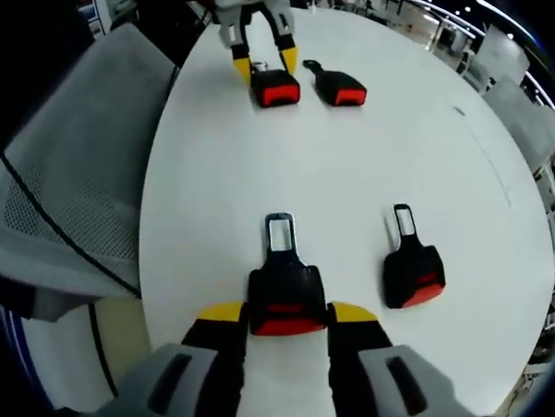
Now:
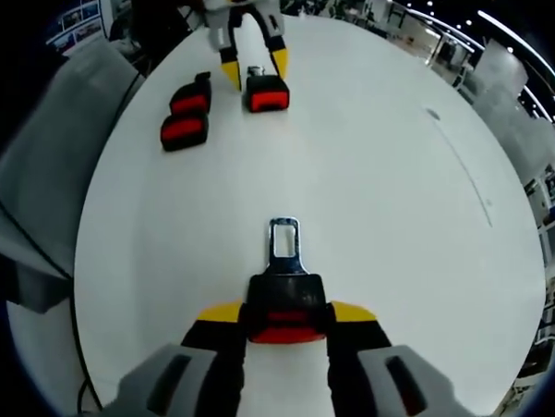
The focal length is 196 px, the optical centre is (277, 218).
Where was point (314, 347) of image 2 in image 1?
[421, 307]
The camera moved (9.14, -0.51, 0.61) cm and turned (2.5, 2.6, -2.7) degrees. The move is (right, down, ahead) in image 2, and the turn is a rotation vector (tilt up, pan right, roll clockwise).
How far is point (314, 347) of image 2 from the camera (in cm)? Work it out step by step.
Same point in image 1: (421, 307)
Lens distortion: too large to triangulate
Estimated depth ≈ 12.2 cm
